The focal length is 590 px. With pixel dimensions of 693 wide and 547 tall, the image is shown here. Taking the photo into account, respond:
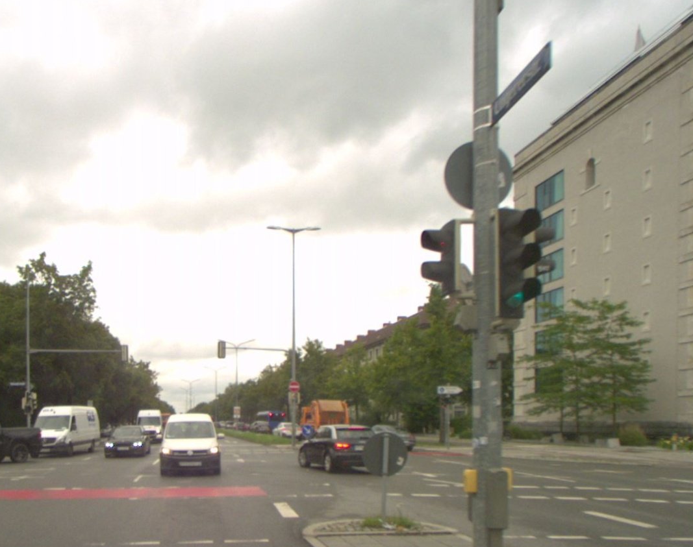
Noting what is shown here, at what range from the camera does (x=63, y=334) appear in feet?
130

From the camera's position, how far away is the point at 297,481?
16.0m

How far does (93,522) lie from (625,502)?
446 inches

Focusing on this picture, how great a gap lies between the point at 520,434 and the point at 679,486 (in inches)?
1109

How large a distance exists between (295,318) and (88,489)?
2235 centimetres

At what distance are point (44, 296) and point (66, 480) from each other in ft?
89.6

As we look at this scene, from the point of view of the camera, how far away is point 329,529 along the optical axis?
28.9 feet

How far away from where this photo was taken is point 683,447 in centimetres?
3327

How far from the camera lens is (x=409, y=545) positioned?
7.47m

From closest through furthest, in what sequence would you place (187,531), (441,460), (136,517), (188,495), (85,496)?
(187,531) < (136,517) < (85,496) < (188,495) < (441,460)

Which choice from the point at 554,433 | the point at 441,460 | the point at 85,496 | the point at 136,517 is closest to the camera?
the point at 136,517

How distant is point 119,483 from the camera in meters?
14.4

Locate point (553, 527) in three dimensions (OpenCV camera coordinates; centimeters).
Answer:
(326, 408, 1003)

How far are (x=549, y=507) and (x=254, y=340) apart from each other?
52.9m

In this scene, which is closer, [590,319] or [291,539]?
[291,539]

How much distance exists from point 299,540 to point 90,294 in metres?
38.2

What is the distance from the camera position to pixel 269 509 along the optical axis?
10.7 metres

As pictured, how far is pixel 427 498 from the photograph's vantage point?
13.0 metres

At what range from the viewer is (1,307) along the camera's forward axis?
141ft

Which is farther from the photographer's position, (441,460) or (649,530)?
(441,460)

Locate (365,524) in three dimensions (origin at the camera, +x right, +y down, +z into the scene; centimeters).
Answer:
(35, 393, 925)

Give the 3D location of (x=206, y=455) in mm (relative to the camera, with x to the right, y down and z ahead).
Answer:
(-3985, 5117, 16398)
